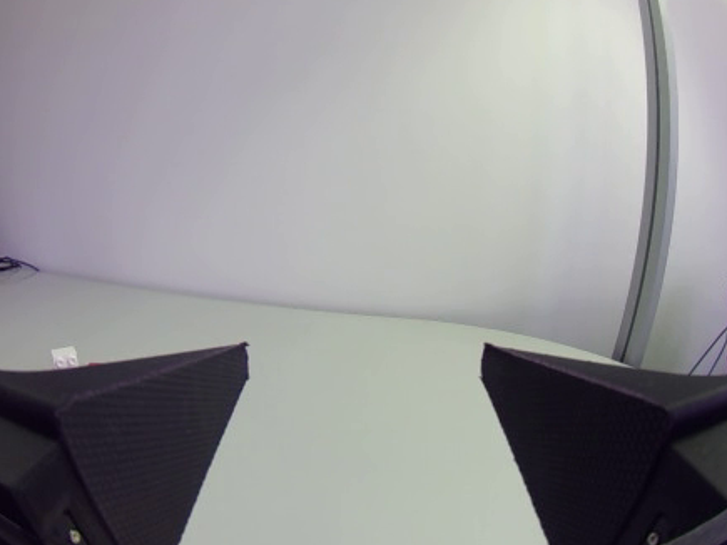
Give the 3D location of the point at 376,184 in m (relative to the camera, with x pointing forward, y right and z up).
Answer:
(0.760, 0.027, 0.178)

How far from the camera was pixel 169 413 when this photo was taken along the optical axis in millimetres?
71

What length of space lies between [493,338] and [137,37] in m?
1.055

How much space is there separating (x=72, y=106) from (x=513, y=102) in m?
1.077

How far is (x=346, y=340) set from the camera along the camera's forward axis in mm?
650

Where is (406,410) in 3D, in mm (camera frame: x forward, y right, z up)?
(443, 52, -169)

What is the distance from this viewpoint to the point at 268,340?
61.3cm

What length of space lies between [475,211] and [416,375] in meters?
0.399

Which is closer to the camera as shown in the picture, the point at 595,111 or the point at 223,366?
the point at 223,366

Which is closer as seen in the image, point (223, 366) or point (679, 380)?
point (679, 380)

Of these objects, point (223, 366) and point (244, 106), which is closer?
point (223, 366)

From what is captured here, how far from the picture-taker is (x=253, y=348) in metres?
0.573

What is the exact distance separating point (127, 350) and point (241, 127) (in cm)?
49.3

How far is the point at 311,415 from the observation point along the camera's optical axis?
41.2cm

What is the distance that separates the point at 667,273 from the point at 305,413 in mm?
1032

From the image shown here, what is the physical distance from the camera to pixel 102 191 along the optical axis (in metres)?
0.746

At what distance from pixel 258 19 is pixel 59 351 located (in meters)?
0.739

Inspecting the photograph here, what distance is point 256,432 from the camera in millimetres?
366

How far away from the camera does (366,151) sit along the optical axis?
744 millimetres

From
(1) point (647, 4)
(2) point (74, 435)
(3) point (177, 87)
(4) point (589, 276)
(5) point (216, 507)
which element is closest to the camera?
(2) point (74, 435)

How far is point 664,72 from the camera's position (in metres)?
0.462

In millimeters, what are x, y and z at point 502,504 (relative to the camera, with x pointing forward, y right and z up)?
(280, 123, -209)

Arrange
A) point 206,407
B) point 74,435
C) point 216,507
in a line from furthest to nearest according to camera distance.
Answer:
1. point 216,507
2. point 206,407
3. point 74,435
